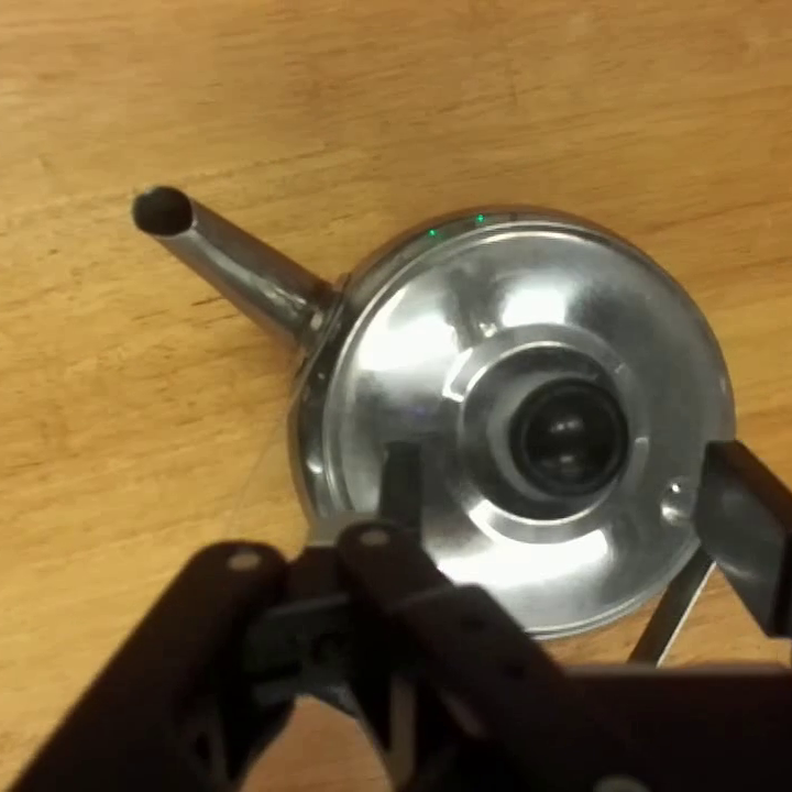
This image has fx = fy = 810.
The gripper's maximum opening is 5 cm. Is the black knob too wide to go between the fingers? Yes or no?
No
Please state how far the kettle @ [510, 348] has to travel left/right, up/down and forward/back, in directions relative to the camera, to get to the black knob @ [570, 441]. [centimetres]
1.2 to the right, 2.0 down, 0.6 back
